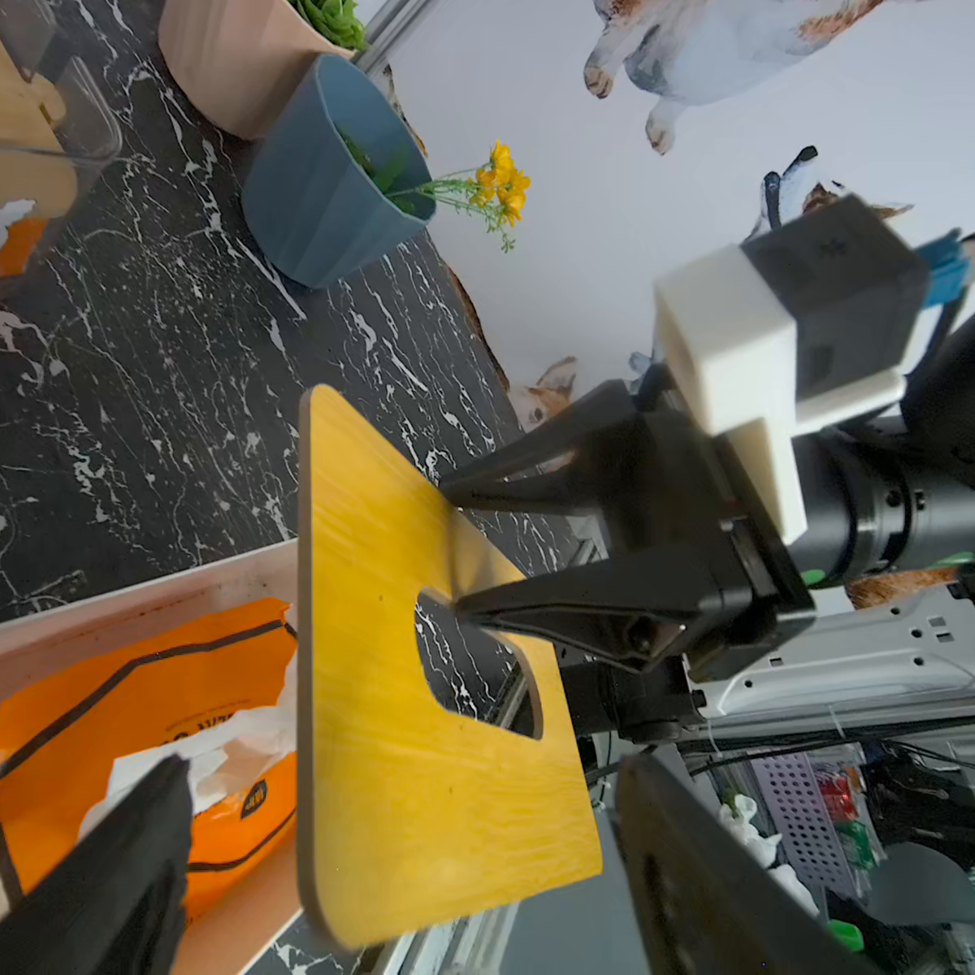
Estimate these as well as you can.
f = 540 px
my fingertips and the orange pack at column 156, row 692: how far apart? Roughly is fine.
Around 15 cm, I'd say.
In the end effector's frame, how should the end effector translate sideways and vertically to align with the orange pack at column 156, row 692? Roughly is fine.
Go 10 cm to the left and 7 cm down.
